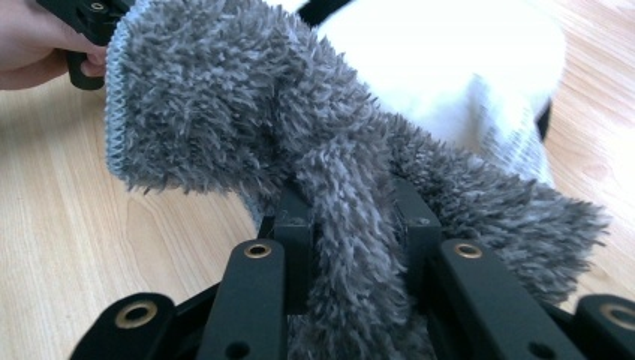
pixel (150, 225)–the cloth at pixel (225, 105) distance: 18 centimetres.
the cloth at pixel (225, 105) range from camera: 9 centimetres.
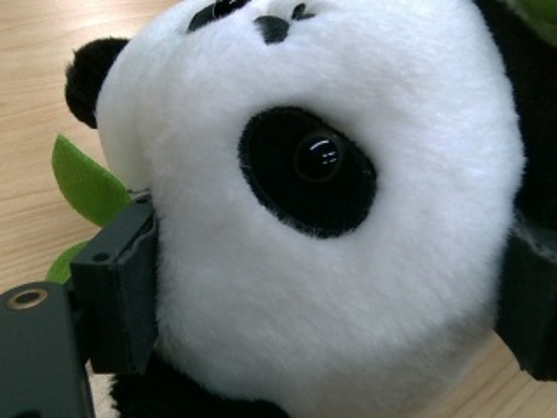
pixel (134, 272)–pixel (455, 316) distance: 6 centimetres.
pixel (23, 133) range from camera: 18 centimetres.
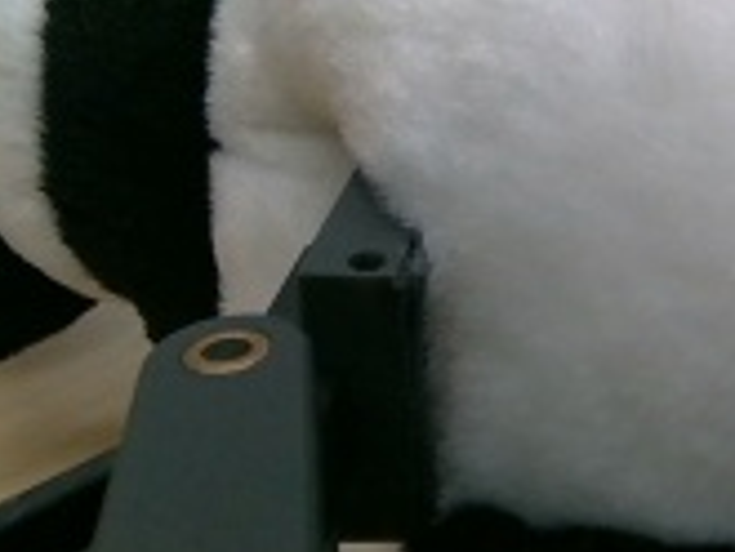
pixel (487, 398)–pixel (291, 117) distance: 3 centimetres.
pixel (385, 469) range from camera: 8 centimetres.
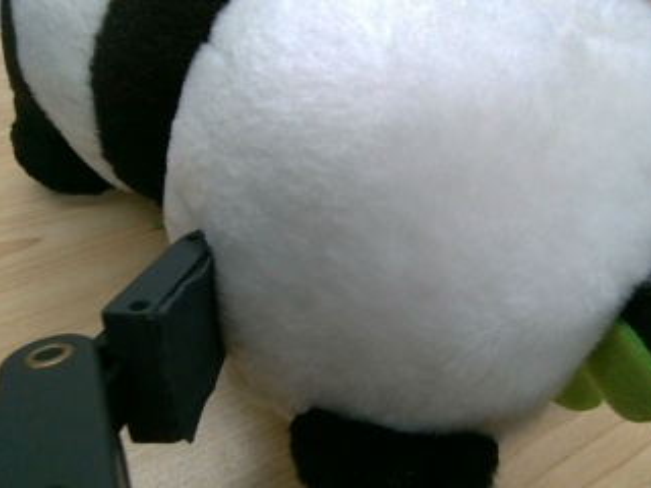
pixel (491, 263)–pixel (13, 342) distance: 16 centimetres.
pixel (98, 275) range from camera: 17 centimetres.
